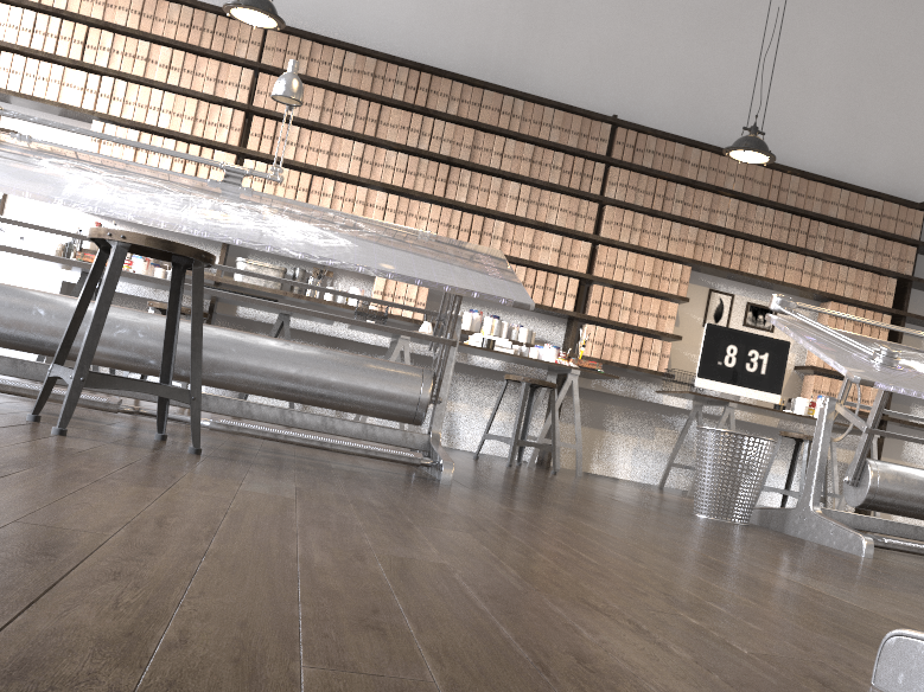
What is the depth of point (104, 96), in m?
6.388
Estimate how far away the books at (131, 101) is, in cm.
646.6
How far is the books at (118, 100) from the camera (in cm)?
644.4
